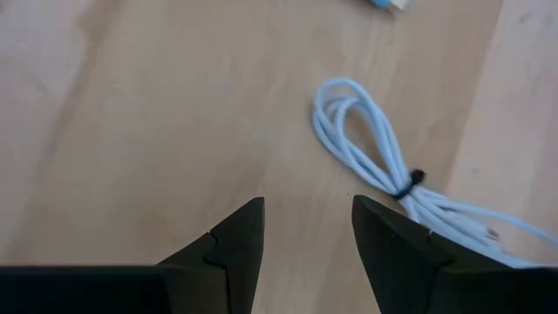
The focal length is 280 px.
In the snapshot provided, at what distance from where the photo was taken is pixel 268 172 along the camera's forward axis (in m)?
0.139

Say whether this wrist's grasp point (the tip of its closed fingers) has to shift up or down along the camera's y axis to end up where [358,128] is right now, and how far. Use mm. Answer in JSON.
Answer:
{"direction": "up", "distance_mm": 34}

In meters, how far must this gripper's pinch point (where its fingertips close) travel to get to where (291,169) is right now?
0.035

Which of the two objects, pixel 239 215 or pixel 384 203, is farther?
pixel 384 203

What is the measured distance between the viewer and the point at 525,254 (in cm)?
15.2

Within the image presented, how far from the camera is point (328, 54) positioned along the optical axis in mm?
148

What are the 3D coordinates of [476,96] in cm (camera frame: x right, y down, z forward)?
(11.0, -3.5, 15.6)

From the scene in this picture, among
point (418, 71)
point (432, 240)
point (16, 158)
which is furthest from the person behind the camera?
point (418, 71)

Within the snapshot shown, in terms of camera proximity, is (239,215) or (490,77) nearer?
(239,215)

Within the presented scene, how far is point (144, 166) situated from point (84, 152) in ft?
0.091

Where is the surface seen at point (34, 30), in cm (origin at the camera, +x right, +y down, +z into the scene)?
(-11.5, -6.0, 13.1)

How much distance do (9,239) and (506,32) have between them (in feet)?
0.906

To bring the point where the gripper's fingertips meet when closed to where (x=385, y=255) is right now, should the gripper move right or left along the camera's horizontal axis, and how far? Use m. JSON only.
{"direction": "right", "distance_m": 0.019}

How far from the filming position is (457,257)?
0.060 meters

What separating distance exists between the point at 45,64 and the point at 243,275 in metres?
0.138

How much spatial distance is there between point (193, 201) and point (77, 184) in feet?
0.175

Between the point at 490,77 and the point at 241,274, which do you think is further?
the point at 490,77

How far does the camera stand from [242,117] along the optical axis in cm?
14.0

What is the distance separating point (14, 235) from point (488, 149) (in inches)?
9.38

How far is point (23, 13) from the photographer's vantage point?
131mm

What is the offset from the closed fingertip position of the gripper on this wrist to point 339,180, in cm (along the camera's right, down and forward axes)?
(2.0, -0.8, 3.4)

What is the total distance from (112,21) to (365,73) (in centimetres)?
12.9

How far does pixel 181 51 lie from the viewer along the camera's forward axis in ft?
0.455

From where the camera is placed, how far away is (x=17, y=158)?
12.6 cm

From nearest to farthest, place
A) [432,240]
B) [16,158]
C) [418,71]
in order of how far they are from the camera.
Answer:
[432,240], [16,158], [418,71]

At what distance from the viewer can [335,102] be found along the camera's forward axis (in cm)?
14.2

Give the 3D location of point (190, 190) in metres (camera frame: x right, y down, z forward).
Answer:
(-0.043, 0.015, 0.134)
